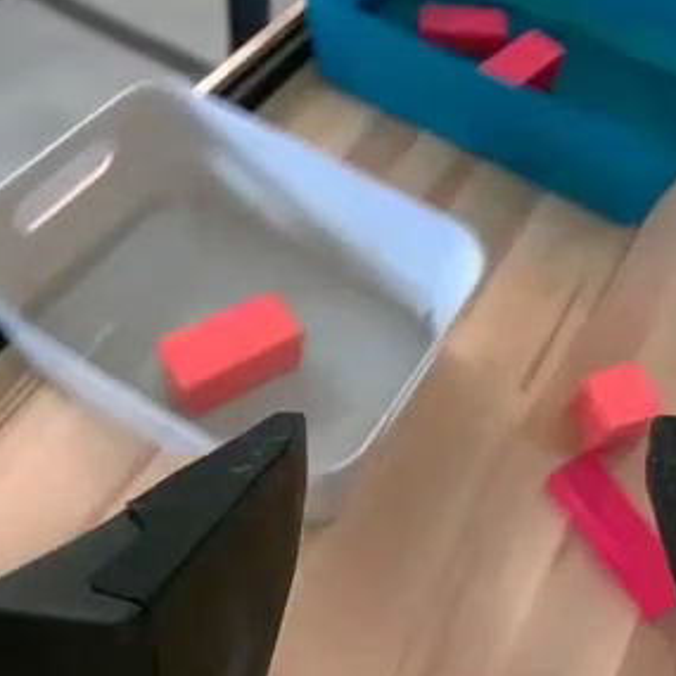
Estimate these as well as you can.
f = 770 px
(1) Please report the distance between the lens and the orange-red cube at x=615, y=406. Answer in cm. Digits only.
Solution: 35.9
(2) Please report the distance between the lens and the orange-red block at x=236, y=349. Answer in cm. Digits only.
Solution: 34.8
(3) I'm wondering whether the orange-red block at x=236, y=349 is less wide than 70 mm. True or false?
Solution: true
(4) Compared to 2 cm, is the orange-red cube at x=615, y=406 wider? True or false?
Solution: true
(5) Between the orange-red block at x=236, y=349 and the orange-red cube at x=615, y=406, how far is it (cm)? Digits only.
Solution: 17.7
